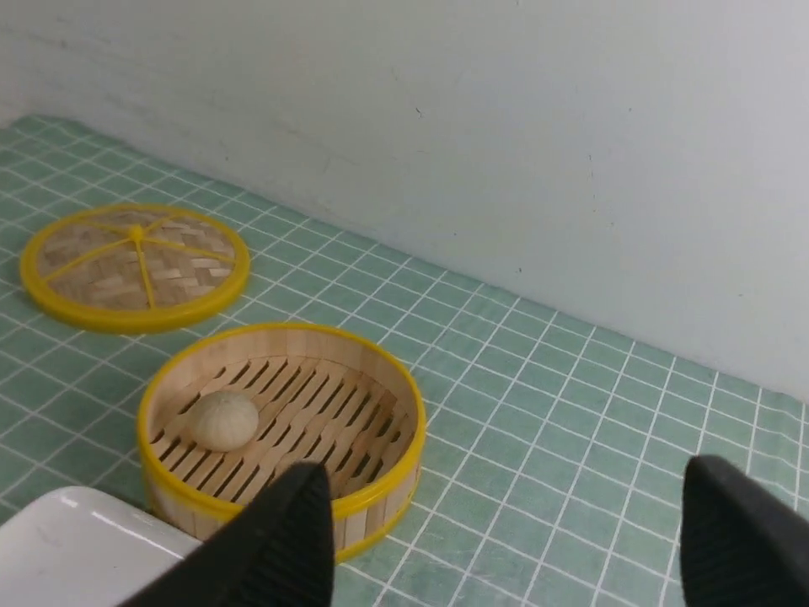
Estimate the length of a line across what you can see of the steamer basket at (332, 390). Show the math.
Physical span ~ 22.0 cm
Edges: (138, 414), (420, 457)
Span in pixels = sqrt((420 - 138)**2 + (457 - 414)**2) = 285 px
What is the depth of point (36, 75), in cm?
107.4
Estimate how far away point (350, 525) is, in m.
0.568
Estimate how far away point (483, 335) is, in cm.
85.4
